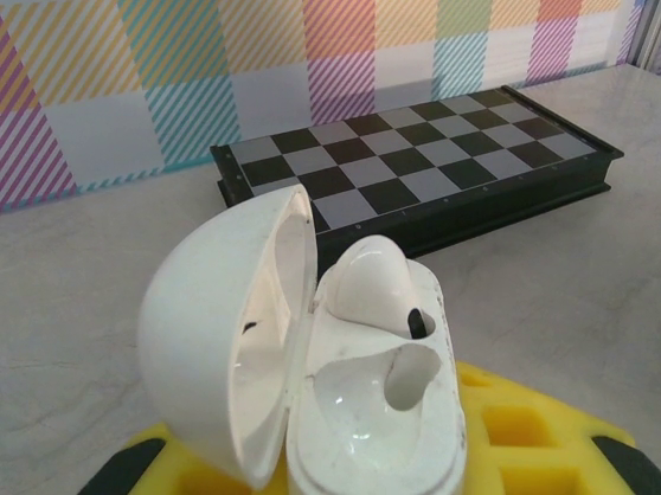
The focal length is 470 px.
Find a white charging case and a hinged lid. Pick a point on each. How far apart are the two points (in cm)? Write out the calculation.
White charging case: at (249, 361), depth ≈ 5.9 cm
Hinged lid: at (228, 302), depth ≈ 5.1 cm
Offset across the image ≈ 0.9 cm
Depth offset = 5.9 - 5.1 = 0.8 cm
Total distance = sqrt(offset across the image^2 + depth offset^2) = sqrt(0.9^2 + 0.8^2) = 1.2 cm
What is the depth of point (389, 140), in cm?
45.9
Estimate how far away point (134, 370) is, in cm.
30.0
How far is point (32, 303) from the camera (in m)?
0.34
